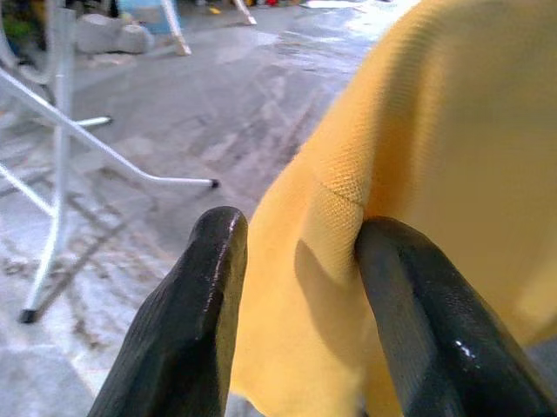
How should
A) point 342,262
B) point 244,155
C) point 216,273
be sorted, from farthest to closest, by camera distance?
point 244,155 → point 342,262 → point 216,273

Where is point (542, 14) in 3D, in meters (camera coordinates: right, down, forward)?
(0.059, -0.044, 0.081)

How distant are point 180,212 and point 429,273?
1.02 metres

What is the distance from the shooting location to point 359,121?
8.3 cm

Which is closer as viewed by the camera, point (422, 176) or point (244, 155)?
point (422, 176)

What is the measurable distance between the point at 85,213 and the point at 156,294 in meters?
1.09

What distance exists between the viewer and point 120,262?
2.995 ft

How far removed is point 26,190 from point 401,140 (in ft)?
3.37

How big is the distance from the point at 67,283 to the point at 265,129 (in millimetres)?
824

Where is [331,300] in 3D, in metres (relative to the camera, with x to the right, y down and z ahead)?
(0.014, 0.028, 0.106)

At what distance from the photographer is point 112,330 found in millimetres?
799

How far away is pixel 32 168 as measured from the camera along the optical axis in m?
1.12

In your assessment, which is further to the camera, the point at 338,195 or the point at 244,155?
the point at 244,155

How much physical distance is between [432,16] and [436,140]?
0.03m

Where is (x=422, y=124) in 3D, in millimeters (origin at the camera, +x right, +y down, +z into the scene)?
(34, -20, 86)

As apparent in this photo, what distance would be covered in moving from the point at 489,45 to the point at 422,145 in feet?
0.09

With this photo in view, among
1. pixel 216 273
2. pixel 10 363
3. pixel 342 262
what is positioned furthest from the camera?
pixel 10 363

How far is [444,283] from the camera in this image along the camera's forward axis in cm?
6.4

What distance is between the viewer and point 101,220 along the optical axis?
100.1 cm

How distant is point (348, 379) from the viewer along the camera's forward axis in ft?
0.45

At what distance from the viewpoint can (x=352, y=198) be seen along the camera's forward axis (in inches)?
3.27

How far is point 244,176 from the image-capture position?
1160 millimetres

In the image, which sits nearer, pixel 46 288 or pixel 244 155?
pixel 46 288
